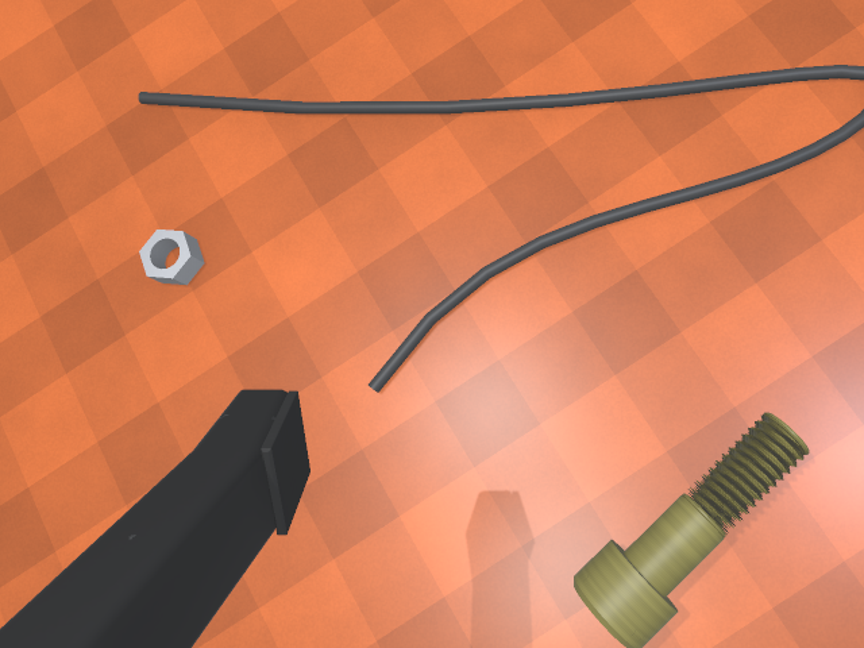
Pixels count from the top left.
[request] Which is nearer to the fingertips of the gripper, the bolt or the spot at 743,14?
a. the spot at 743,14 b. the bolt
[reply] b
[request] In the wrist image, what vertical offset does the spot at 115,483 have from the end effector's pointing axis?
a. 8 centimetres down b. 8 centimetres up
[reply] a
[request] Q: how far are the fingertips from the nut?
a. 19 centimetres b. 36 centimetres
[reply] a
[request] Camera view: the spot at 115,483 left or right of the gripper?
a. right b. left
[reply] b
